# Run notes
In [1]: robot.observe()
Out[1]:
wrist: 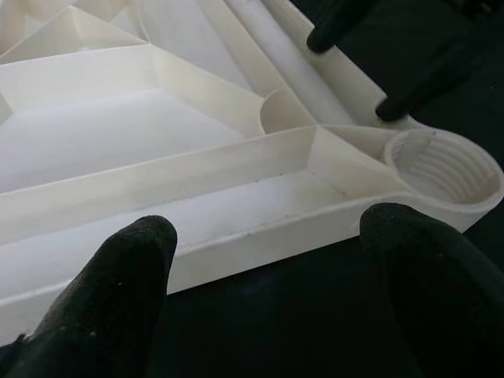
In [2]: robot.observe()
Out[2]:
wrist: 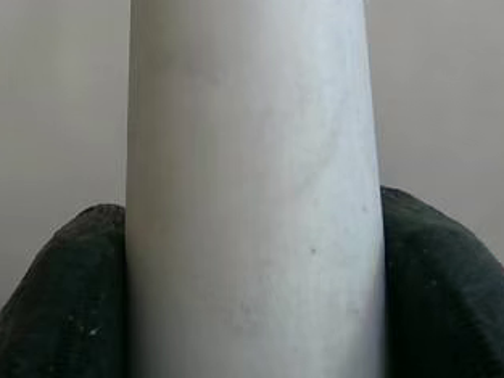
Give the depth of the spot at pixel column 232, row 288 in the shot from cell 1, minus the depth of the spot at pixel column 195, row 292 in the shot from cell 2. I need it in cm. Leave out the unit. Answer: 10.2
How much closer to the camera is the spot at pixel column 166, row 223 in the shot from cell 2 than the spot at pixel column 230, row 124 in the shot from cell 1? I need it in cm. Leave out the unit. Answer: 16.3
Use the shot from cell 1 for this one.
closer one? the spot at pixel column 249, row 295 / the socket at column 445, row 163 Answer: spot at pixel column 249, row 295
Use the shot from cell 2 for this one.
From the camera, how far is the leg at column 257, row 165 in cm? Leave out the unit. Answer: 7.1
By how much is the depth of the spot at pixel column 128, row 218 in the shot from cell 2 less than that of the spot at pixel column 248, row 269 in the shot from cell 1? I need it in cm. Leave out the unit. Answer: 9.8
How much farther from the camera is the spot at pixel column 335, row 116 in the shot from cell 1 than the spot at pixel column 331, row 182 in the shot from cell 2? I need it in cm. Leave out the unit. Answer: 15.8
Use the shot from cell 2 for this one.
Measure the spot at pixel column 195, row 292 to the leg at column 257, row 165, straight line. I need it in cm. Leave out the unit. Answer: 1.5
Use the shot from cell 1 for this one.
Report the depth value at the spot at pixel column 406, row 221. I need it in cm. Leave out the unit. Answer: 8.3
